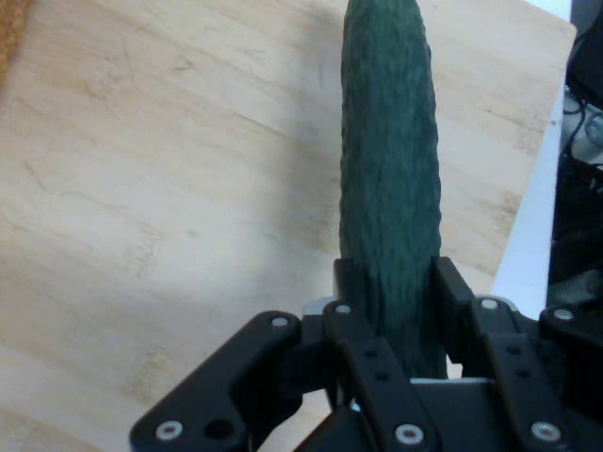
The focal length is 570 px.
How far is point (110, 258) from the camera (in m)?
0.269
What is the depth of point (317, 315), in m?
0.160
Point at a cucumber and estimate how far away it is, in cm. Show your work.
Position in the image: (390, 178)
Edges: (341, 190), (440, 187)
Size in the image = √((440 − 341)² + (190 − 187)²) = 99 px
True size ≈ 3.5 cm
Depth = focal length × true size / size in the image = 570 × 3.5 / 99 = 20.2 cm
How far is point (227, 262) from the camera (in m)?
0.277
